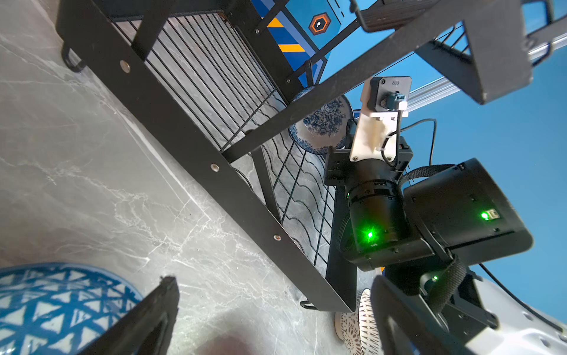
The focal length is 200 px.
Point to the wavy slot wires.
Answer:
(294,190)

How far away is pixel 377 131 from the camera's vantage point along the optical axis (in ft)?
0.736

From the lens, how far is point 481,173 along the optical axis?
0.491 feet

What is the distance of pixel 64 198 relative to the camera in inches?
5.78

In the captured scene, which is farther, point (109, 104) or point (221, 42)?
point (221, 42)

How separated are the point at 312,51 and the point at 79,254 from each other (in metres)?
0.529

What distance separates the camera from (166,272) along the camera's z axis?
7.23 inches

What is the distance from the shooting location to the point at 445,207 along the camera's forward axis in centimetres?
16.2

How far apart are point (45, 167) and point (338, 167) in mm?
283

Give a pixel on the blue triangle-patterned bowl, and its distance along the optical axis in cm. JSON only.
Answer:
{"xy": [46, 304], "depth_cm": 11.6}

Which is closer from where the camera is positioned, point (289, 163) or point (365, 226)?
point (365, 226)

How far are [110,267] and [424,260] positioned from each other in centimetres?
27.5

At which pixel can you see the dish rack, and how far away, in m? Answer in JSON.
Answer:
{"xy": [214, 167], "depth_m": 0.182}

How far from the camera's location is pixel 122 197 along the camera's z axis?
173mm

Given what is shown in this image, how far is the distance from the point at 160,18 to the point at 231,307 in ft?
0.832

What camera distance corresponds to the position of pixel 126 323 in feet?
0.212

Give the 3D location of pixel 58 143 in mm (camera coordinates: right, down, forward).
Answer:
(-167, -22, 152)

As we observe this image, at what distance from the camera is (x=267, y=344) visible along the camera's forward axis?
245 millimetres

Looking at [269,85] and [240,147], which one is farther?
[269,85]

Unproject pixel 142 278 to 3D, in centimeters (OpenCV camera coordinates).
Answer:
(-11.4, 8.3, 16.9)
